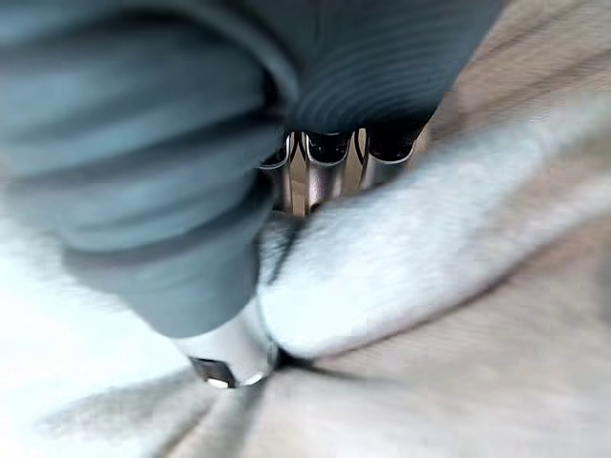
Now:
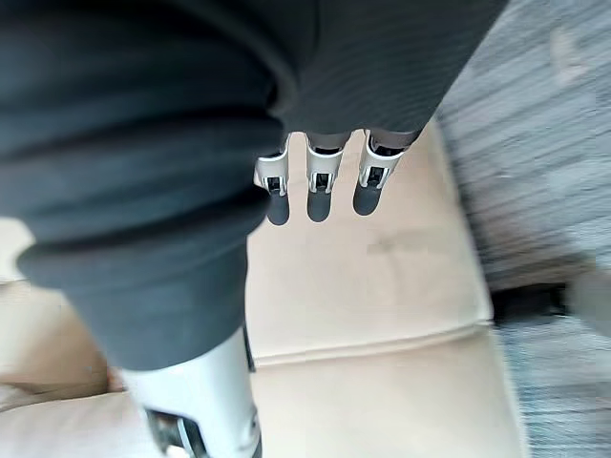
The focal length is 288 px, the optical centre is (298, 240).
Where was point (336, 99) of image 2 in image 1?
on the gripper
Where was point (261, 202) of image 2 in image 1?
on the gripper
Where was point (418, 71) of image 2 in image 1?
on the gripper
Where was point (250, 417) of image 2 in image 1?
on the gripper
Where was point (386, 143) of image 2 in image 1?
on the gripper
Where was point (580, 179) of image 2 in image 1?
out of view
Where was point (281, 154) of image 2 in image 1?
on the gripper
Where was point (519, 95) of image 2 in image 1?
out of view
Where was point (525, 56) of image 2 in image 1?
out of view
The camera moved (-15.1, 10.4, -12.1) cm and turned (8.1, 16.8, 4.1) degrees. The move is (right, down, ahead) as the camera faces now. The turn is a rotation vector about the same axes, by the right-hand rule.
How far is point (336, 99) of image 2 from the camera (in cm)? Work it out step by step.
Match in image 1: it moves with the camera, so can't triangulate
Estimated depth ~ 6.9 cm
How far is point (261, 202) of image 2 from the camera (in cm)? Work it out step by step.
Match in image 1: it moves with the camera, so can't triangulate
Estimated depth ~ 6.5 cm
